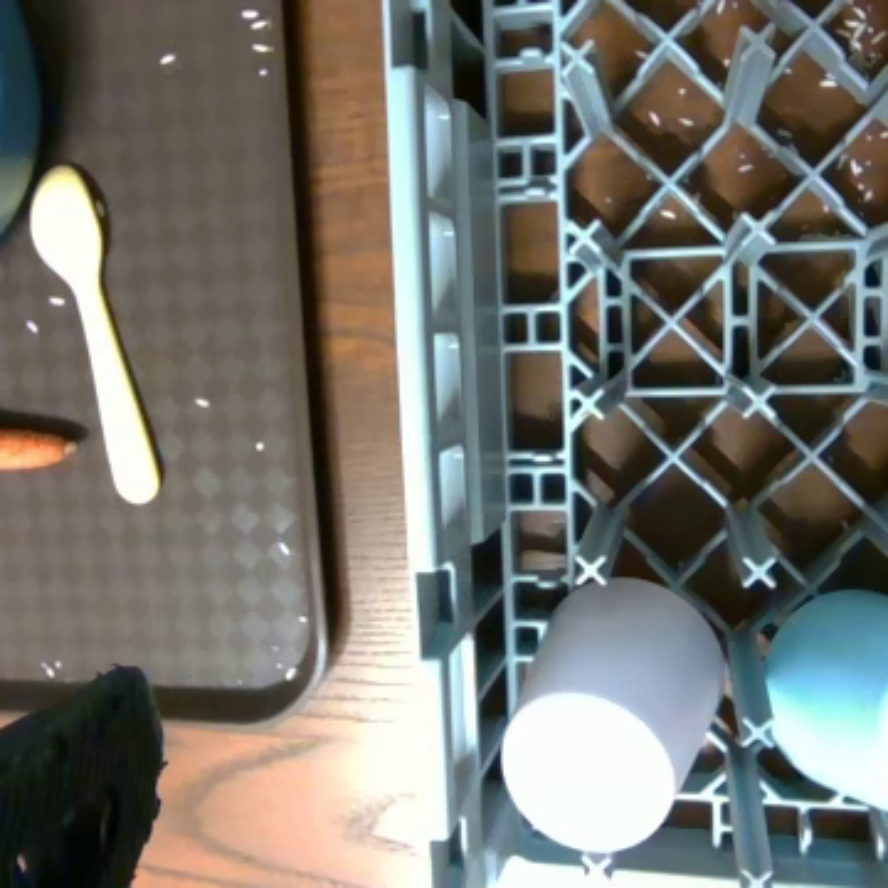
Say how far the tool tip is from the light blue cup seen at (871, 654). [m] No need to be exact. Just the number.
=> 0.19
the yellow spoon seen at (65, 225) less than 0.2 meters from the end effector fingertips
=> nope
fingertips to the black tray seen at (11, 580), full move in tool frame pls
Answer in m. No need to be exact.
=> 0.27 to the left, 0.16 down, 0.27 forward
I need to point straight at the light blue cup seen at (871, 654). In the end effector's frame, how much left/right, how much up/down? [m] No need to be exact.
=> 0.10 to the right, 0.09 down
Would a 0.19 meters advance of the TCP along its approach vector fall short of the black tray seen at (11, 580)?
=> yep
